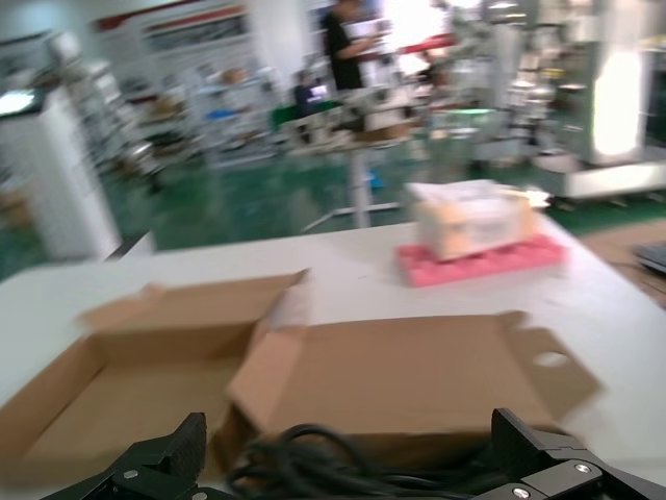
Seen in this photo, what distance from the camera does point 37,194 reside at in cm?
213.4

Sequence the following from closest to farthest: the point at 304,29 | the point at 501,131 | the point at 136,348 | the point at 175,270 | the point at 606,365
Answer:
the point at 606,365 → the point at 136,348 → the point at 175,270 → the point at 501,131 → the point at 304,29

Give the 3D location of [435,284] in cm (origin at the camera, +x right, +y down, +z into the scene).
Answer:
(14.6, 4.8, 59.5)

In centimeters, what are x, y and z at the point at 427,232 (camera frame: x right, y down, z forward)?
(14.1, -3.0, 62.6)

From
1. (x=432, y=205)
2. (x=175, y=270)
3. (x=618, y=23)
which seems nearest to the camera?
(x=432, y=205)

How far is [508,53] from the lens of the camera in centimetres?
282.7

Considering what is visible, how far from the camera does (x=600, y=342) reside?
42.4 centimetres

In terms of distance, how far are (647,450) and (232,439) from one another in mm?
337

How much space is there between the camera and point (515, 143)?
9.706ft

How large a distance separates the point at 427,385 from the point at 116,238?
2550 millimetres

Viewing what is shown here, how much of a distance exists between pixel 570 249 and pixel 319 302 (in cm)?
38.8

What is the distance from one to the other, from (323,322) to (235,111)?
19.598 feet

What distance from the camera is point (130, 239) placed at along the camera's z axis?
255.1 cm

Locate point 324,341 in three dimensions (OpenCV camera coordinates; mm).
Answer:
(-13, 107, 493)

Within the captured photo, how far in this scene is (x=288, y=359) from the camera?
449 millimetres

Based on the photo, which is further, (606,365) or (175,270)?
(175,270)

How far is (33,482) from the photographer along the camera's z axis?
1.210 ft

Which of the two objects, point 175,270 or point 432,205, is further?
point 175,270

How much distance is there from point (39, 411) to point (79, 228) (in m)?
2.105

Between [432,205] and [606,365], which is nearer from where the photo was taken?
[606,365]

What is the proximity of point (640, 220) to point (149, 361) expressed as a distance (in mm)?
2271

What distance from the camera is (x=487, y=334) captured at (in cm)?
45.1

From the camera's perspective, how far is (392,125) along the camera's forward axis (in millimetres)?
1805
